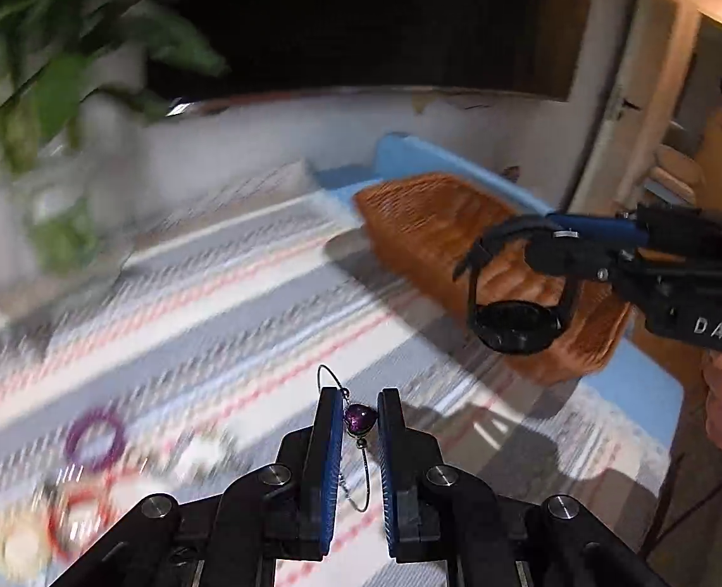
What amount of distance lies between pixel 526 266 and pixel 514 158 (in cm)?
70.8

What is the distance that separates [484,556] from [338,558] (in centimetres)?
19.5

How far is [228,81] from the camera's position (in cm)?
29.3

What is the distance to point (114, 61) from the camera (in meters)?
0.23

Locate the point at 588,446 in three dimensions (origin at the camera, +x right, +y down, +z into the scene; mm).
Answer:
(197, 132, 278)

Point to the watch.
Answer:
(518, 327)

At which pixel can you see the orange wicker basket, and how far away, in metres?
(421, 224), 0.475 metres

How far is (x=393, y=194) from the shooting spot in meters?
0.42

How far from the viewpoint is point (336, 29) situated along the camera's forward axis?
1.076 feet

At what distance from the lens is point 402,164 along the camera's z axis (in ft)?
1.80

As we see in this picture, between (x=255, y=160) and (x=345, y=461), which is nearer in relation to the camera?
(x=345, y=461)

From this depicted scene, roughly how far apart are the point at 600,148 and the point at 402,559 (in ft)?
5.62

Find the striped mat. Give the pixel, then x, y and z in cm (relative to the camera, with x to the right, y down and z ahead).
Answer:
(245, 306), at (-10.7, 1.2, 35.1)

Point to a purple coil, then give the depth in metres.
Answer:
[93,439], 0.227 metres

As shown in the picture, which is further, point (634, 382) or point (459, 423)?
point (634, 382)

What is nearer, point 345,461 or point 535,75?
point 345,461

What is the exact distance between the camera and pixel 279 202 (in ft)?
1.61

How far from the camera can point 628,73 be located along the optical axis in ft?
3.48

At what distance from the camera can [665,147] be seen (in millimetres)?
2446

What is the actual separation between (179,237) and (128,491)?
29.1cm

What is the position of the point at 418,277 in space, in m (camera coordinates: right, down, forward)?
(0.054, -0.015, 0.361)
